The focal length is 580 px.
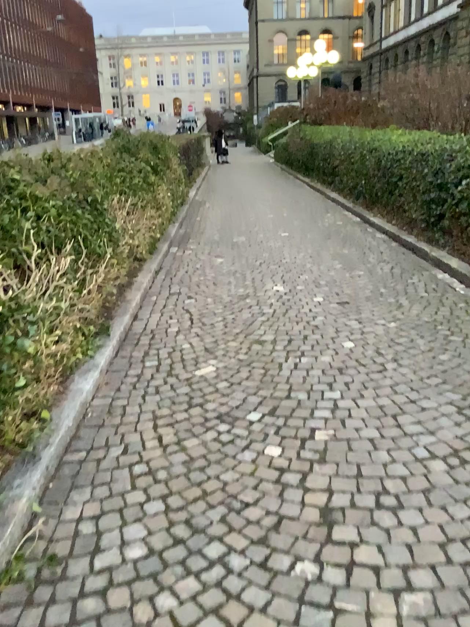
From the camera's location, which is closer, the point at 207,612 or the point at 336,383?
the point at 207,612

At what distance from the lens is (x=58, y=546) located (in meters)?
2.18

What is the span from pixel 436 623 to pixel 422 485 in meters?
0.71

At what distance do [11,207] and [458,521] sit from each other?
102 inches

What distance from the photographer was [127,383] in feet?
11.8

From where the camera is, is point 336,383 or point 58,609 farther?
point 336,383

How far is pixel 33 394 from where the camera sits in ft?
9.43

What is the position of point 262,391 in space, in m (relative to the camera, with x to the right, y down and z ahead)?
(0.16, 0.45, 3.36)

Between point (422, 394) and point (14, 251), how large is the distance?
2.31 metres

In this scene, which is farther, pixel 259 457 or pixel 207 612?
pixel 259 457

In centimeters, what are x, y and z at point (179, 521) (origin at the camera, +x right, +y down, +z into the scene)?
(-22, 81, 227)

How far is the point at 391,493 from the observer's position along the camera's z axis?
7.75 ft

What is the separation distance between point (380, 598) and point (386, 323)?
2711 mm

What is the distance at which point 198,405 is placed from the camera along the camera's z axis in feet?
10.6

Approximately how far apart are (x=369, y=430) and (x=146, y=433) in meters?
1.12

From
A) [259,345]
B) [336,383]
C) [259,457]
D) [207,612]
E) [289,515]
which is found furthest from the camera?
[259,345]

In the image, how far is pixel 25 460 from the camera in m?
2.63

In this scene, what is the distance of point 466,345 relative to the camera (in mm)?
3894

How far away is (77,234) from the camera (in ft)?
13.5

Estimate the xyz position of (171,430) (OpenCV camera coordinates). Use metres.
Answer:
(-0.32, 0.60, 2.98)

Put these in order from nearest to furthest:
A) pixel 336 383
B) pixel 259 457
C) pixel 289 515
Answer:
pixel 289 515 → pixel 259 457 → pixel 336 383

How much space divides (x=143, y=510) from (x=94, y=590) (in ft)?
1.42

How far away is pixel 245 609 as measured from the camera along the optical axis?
1.83m
